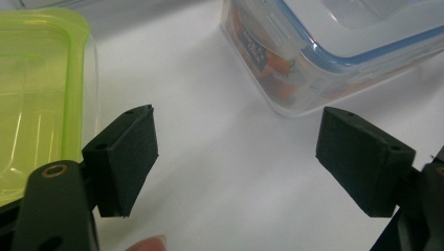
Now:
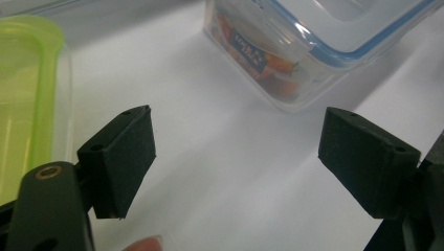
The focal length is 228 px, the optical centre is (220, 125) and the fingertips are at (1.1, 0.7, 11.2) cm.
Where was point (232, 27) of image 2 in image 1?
[242, 22]
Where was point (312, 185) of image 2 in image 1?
[312, 189]
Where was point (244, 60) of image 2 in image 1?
[249, 56]
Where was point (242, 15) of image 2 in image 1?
[249, 9]
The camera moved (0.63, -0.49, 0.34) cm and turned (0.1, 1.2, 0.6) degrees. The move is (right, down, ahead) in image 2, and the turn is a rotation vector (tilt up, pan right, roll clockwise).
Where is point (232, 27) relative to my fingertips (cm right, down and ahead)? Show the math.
In image 1: (242, 22)
Lens distortion: small
Corrected for the turn = (242, 22) rotated by (-0.1, -1.2, -0.6) degrees = (236, 22)
Disparity in y = 22 − 27 = -5 px, too small to triangulate
Depth by eye ≈ 16.7 cm
Right of the camera = (x − centre x) × depth ÷ focal length = (232 − 220) × 16.7 ÷ 228 = 0.9 cm
Down from the camera = (y − centre y) × depth ÷ focal length = (27 − 125) × 16.7 ÷ 228 = -7.2 cm
Offset = (right, down, depth) − fingertips = (0.9, -7.2, 16.7) − (1.1, 0.7, 11.2) = (-0.2, -7.9, 5.5) cm
Would the fingertips close on that exact spot? no
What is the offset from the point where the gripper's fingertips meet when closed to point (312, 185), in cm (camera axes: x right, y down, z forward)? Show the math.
In image 1: (312, 189)
Lens distortion: small
Corrected for the turn = (312, 189) rotated by (-0.1, -1.2, -0.6) degrees = (307, 188)
Disparity in x = 307 − 312 = -5 px, too small to triangulate
Depth by eye ≈ 15.3 cm
Right of the camera = (x − centre x) × depth ÷ focal length = (312 − 220) × 15.3 ÷ 228 = 6.2 cm
Down from the camera = (y − centre y) × depth ÷ focal length = (185 − 125) × 15.3 ÷ 228 = 4.0 cm
Offset = (right, down, depth) − fingertips = (6.2, 4.0, 15.3) − (1.1, 0.7, 11.2) = (5.1, 3.3, 4.1) cm
Would the fingertips close on that exact spot? no
